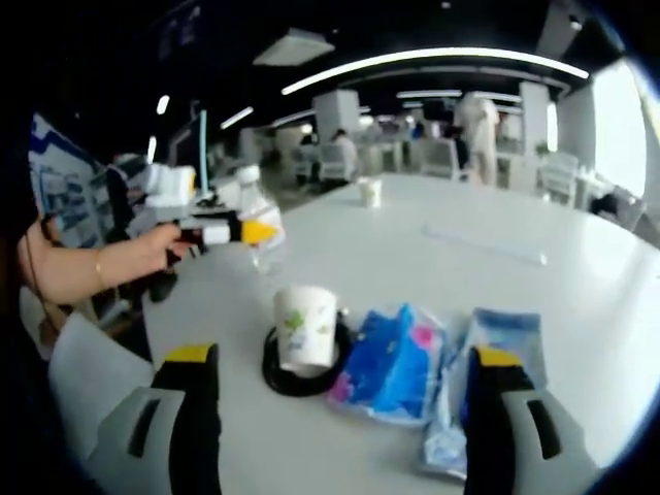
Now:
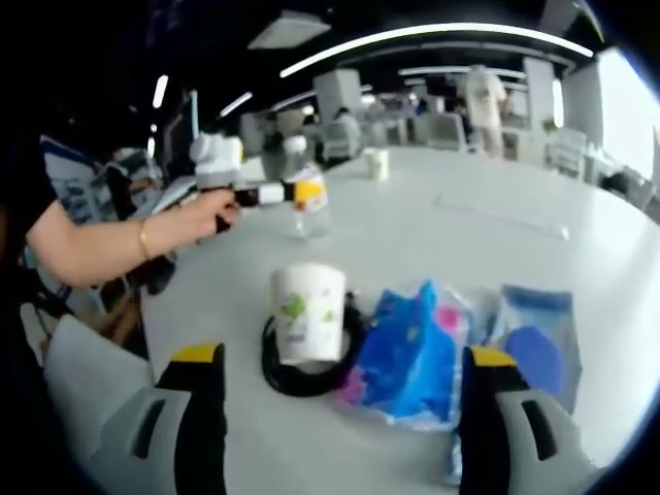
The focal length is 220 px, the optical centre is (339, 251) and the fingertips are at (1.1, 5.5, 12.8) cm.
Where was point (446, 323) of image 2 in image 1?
[421, 339]
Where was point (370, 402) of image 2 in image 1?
[355, 402]
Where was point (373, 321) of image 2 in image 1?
[359, 336]
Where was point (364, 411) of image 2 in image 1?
[350, 410]
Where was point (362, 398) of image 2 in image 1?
[349, 398]
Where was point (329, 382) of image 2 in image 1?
[321, 384]
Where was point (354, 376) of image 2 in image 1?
[341, 380]
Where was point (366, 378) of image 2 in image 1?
[352, 382]
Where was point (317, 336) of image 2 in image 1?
[314, 345]
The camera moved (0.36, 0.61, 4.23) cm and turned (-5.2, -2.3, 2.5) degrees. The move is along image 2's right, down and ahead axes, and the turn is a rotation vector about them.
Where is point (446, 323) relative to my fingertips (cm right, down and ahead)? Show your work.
Same point in image 1: (421, 339)
Lens distortion: too large to triangulate
Depth by eye ≈ 19.5 cm
Right of the camera ≈ 10.8 cm
Down from the camera ≈ 7.2 cm
Offset = (right, down, depth) - fingertips = (10.8, 7.2, 19.5) - (1.1, 5.5, 12.8) = (9.7, 1.7, 6.7) cm
Between the fingers? no
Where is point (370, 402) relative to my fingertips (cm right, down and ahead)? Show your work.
Same point in image 1: (355, 402)
Lens distortion: large, but it mostly cancels out here
With the camera's turn undone = (355, 402) rotated by (5.2, 2.3, -2.5) degrees = (369, 374)
Shift in y = 374 - 402 = -28 px
Pixels from centre = 374 - 251 = 123 px
Depth = (focal length · move down - pixels from centre · move ahead) / shift = (220 · 0.61 - 123 · 4.23) / (-28) = (134.2 - 520.29) / (-28) = -386.09 / (-28) = 13.8 cm
Right of the camera ≈ 2.4 cm
Down from the camera ≈ 11.5 cm
Offset = (right, down, depth) - fingertips = (2.4, 11.5, 13.8) - (1.1, 5.5, 12.8) = (1.3, 6.0, 1.0) cm
Between the fingers? no
